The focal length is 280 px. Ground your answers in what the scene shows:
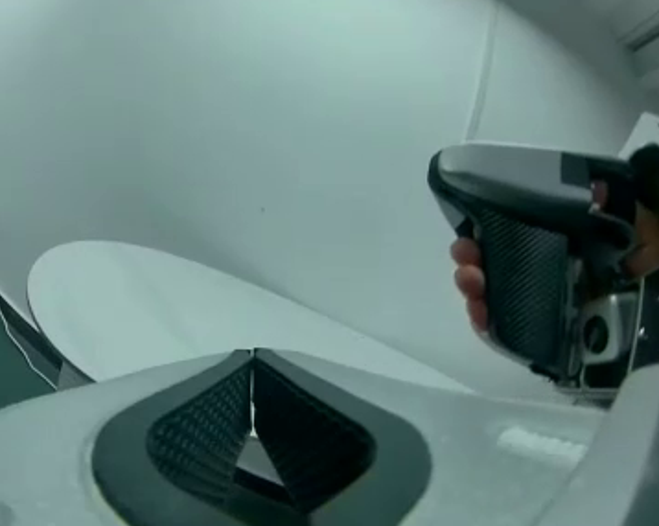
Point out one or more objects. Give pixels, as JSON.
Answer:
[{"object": "table", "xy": [131, 289]}]

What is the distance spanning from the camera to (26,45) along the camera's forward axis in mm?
555

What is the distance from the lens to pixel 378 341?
3.085 feet

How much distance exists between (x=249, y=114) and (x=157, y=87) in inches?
14.48

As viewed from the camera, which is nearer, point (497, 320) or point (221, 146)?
point (497, 320)

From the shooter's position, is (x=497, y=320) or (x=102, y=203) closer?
(x=497, y=320)

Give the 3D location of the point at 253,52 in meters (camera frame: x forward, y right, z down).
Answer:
(0.737, -0.225, -0.701)

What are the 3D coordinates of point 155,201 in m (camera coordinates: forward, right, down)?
(0.785, -0.573, -0.196)

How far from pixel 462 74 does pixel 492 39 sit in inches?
9.68

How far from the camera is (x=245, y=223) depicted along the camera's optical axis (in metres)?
0.83

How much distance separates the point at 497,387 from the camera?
3.454ft

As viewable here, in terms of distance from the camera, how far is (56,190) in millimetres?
727

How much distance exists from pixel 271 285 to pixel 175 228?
1.213 feet

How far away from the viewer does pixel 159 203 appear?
0.79 metres

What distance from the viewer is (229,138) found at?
77.9 cm

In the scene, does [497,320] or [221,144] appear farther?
[221,144]

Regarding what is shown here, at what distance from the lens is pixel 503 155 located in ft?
0.41

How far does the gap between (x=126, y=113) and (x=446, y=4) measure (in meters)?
1.28
